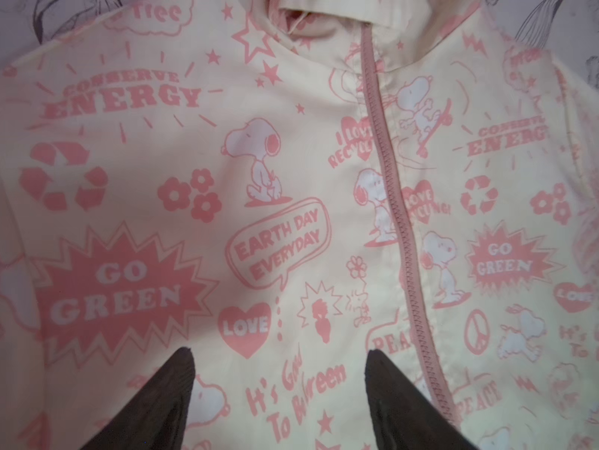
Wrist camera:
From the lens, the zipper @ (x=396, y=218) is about 180 mm away.
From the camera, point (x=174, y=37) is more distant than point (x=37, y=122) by 25 mm.
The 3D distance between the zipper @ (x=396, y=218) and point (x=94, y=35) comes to 215 mm.
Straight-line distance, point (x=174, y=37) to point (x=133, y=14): 26 mm.
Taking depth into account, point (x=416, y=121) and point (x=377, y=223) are 85 mm apart.
